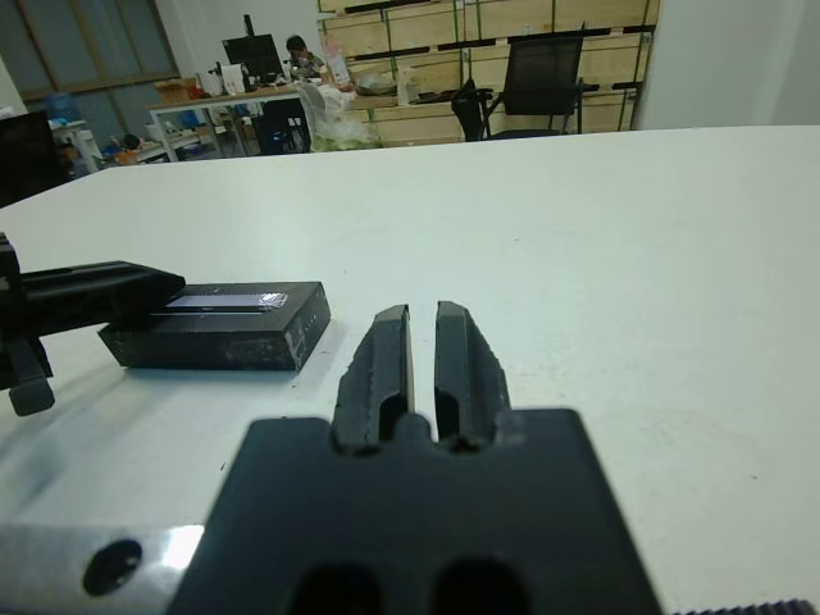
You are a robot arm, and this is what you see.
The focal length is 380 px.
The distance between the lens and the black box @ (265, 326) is 20.6 centimeters.
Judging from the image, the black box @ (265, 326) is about 12.3 centimeters long.
